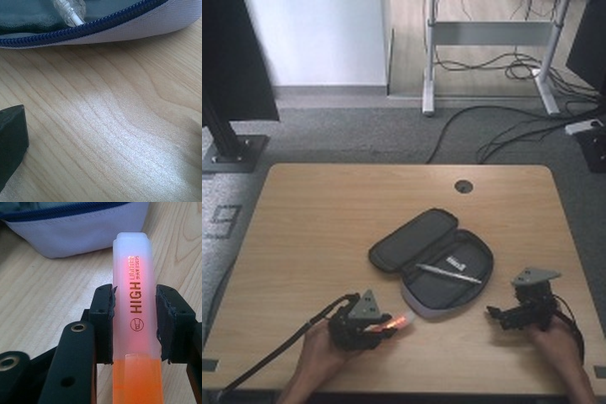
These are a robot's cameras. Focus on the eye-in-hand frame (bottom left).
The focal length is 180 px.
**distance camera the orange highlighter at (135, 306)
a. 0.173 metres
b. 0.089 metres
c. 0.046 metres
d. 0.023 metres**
b.

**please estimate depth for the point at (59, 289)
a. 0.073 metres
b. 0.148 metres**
b.

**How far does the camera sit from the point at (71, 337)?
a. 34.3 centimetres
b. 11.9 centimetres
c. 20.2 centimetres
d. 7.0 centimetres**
d.

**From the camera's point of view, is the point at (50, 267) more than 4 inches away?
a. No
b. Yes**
b.

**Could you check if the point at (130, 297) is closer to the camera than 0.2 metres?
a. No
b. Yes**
b.

